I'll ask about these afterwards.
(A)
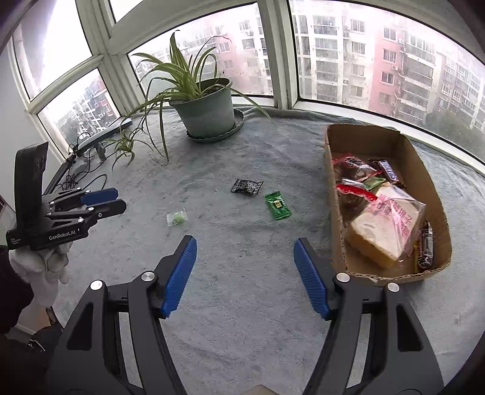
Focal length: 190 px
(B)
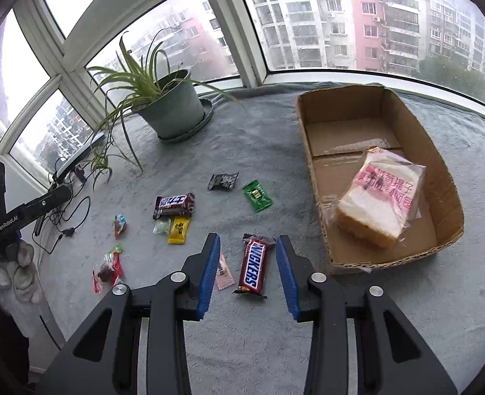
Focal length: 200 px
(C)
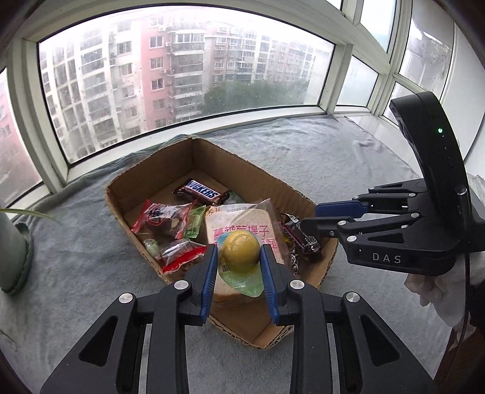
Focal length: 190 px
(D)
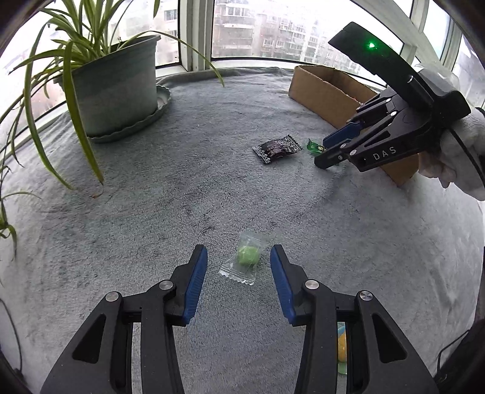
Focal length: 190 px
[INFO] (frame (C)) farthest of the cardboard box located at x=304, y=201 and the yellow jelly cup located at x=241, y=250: the cardboard box
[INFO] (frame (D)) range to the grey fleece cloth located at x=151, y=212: 150 millimetres
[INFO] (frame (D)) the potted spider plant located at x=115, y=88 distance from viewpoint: 142 millimetres
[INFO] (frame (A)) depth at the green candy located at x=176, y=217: 292 millimetres
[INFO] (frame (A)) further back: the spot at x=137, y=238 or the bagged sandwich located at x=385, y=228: the spot at x=137, y=238
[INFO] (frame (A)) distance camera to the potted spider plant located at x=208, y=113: 366 millimetres
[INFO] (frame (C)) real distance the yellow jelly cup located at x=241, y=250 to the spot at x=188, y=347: 136 millimetres
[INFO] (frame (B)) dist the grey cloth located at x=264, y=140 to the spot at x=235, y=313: 266 millimetres
